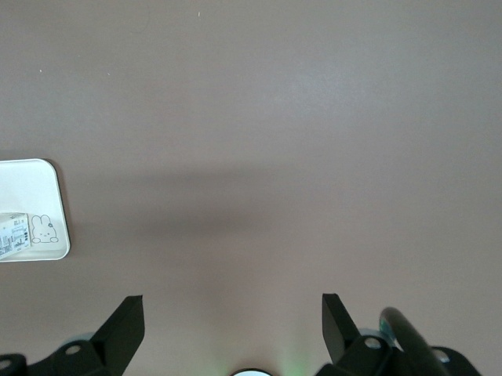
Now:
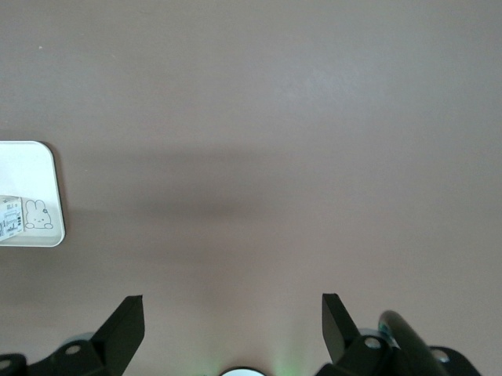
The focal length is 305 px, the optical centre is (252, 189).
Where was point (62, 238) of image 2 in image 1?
[67, 251]
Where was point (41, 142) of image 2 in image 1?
[45, 160]
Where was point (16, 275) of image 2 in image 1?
[25, 290]
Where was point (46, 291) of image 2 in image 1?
[54, 305]
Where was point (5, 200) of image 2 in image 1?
[12, 217]
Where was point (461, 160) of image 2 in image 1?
[446, 150]
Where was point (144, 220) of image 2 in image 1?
[146, 228]
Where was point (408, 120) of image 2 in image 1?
[391, 115]
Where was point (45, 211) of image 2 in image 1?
[50, 225]
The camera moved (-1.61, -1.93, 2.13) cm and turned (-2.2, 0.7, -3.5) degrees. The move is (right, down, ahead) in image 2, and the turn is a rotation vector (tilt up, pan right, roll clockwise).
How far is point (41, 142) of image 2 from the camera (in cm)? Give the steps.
Same point in image 1: (45, 160)
Lens distortion: small
With the camera's turn undone = (45, 160) rotated by (2.2, -0.7, 3.5) degrees = (41, 135)
Disparity in y = 135 - 142 = -7 px, too small to triangulate
Estimated depth: about 58.7 cm
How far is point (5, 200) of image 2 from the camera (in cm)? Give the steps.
Same point in image 1: (12, 217)
Lens distortion: small
With the camera's turn undone = (12, 217) rotated by (2.2, -0.7, 3.5) degrees = (5, 191)
Disparity in y = 191 - 200 = -9 px, too small to triangulate
Estimated depth: about 59.1 cm
